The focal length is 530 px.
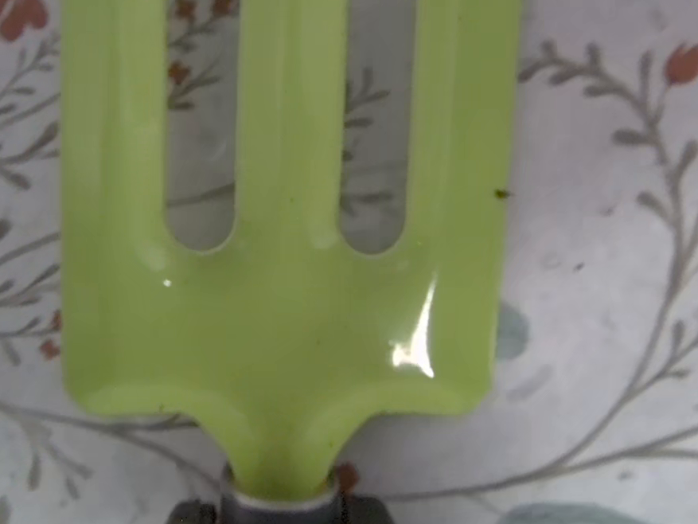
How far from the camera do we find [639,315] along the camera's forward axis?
9.4 centimetres

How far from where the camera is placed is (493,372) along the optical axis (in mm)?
94

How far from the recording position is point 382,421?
97 mm

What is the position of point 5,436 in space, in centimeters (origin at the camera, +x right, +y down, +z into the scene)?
(-6.8, 3.2, 10.0)

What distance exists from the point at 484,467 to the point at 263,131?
0.067 m

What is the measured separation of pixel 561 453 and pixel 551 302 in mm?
25

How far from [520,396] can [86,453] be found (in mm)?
80

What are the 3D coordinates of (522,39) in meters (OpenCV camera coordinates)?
(0.027, -0.034, 0.087)

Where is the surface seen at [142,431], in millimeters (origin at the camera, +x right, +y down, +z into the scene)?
(-39, 30, 99)

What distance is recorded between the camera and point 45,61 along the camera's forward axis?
0.087 meters

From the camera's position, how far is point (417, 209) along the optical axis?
0.286 feet

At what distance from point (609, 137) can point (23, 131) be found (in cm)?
10.0

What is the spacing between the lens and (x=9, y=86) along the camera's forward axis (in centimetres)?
8.8

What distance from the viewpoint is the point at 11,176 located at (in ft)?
0.298

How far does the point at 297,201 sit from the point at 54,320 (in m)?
0.052

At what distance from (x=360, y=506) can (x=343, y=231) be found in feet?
0.140

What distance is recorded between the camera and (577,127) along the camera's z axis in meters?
0.089

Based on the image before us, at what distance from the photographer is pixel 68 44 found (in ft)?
0.265
